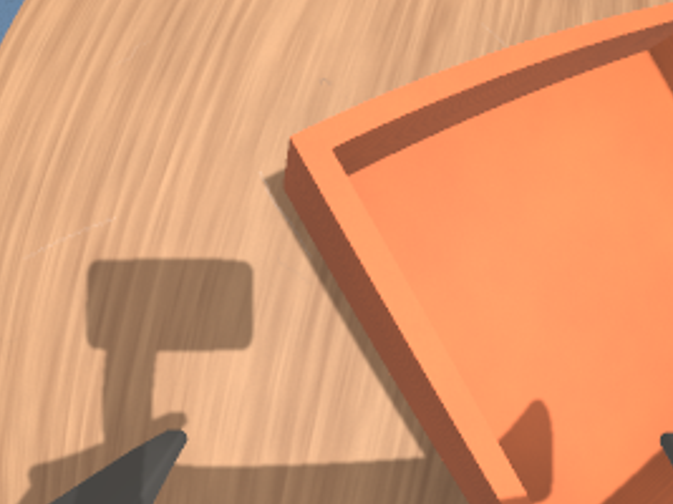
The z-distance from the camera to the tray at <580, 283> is 0.147 metres.
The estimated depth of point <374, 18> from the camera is 0.153 metres.
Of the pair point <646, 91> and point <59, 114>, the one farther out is point <646, 91>.
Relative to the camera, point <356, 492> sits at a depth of 0.131 metres.
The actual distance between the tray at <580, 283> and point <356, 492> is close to 0.095 metres.
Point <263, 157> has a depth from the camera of 0.142 metres.
